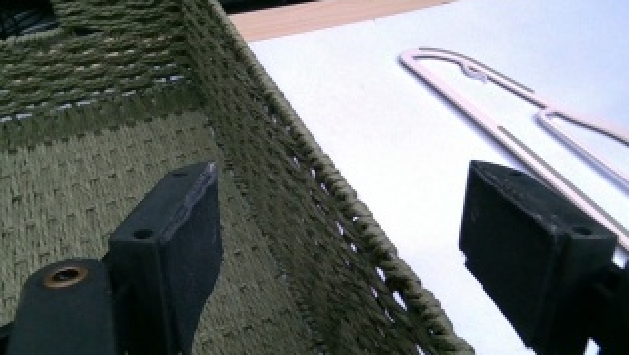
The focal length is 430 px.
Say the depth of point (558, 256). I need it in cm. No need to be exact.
Roughly 7 cm.
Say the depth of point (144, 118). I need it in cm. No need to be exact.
Roughly 35 cm.
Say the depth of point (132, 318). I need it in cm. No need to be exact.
Roughly 8 cm.
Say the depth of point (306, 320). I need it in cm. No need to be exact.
Roughly 24 cm.
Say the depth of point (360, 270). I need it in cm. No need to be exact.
Roughly 16 cm.
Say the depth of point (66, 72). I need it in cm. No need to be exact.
Roughly 33 cm.
